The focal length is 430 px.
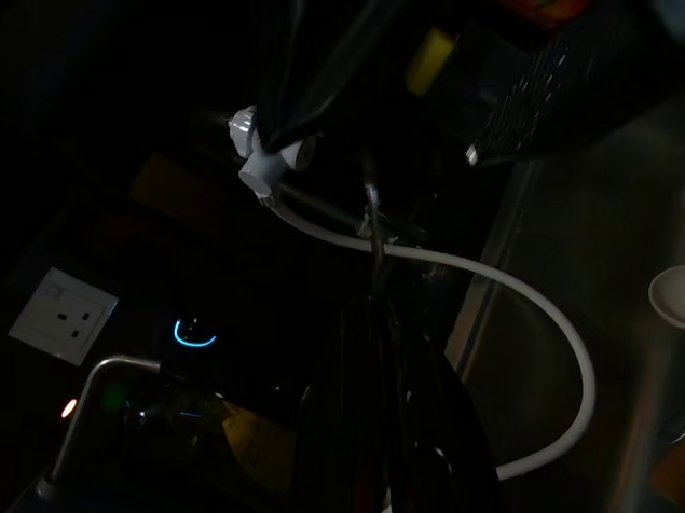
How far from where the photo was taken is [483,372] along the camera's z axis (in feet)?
1.413

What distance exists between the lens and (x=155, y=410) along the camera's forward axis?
42.7 cm

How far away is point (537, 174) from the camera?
0.487 meters

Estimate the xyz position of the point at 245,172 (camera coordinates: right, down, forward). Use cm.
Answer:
(-7.3, -6.3, 32.0)

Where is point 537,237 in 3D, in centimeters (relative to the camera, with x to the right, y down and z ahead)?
(21.5, -2.1, 47.0)

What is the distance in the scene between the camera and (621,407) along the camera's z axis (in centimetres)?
42.3

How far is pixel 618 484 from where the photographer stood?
1.304ft

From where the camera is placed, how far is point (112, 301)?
0.499m

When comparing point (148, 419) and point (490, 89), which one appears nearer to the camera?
point (148, 419)

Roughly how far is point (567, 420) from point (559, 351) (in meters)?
0.069

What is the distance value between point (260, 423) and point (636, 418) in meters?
0.376

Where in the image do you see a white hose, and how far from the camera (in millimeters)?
(539,297), 436 millimeters

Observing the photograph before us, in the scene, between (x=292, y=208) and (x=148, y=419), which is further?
(x=292, y=208)

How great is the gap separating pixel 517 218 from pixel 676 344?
200 millimetres

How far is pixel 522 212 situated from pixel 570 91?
427 mm

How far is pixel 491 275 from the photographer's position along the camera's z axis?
0.445 metres

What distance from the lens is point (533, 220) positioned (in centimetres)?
47.4
